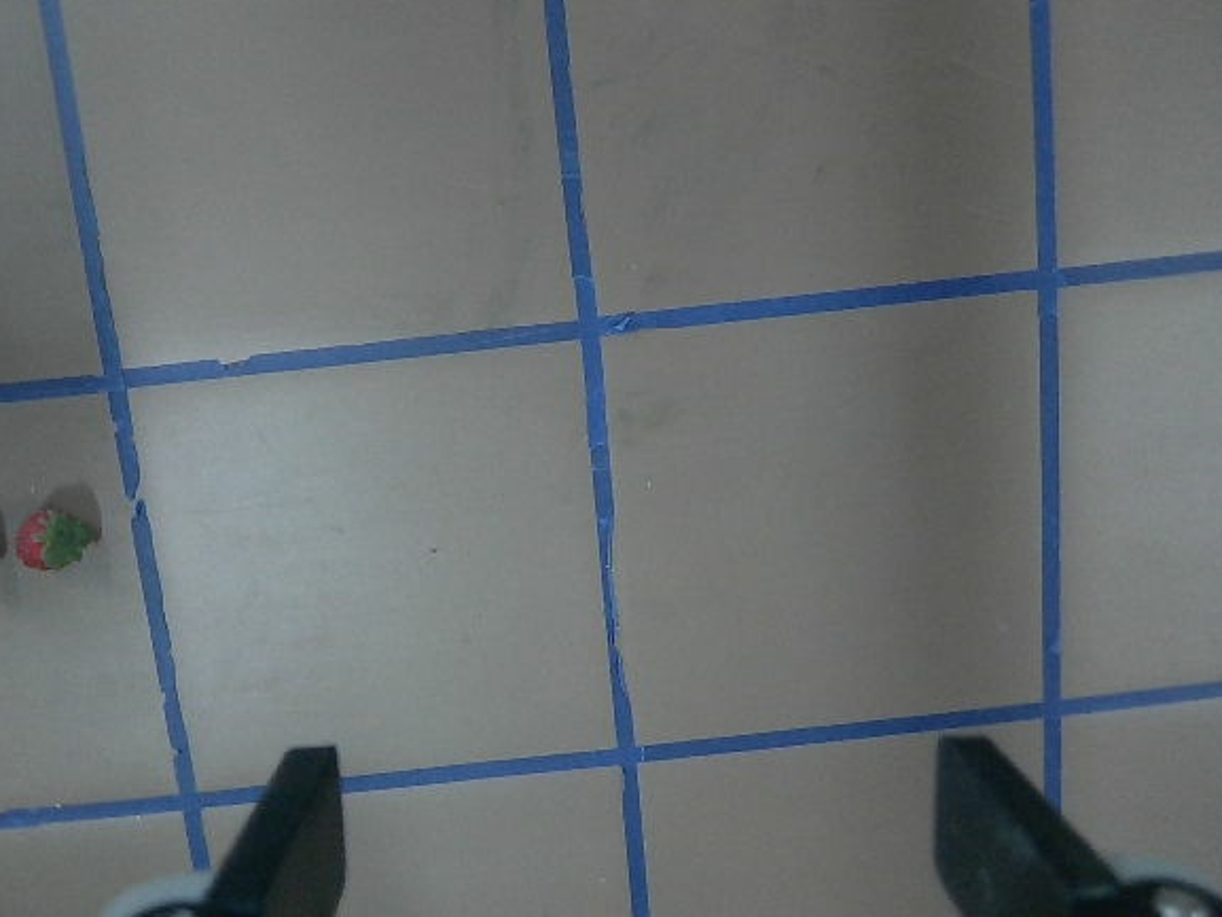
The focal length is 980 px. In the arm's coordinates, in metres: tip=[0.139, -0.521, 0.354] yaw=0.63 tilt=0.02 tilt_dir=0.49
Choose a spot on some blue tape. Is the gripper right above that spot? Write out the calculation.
Blue tape: at (77, 138)
Spot straight below the gripper: (572, 449)
Error right in the image ≈ -0.240 m
Error up in the image ≈ 0.163 m
Image right, in the arm's axes = (cos(yaw), sin(yaw)) = (cos(0.63), sin(0.63)) = (0.808, 0.589)
Image up, in the arm's axes = (-sin(yaw), cos(yaw)) = (-0.589, 0.808)
Move = error right · image right + error up · image up = -0.240 · (0.808, 0.589) + 0.163 · (-0.589, 0.808) = (-0.290, -0.010) m
New position = tip + move = (0.139, -0.521) + (-0.290, -0.010) = (-0.151, -0.531) m
Length of the move = √((-0.290)² + (-0.010)²) = 0.290 m
Lined up (within 0.02 m)? 0.290 ≥ 0.02, so no
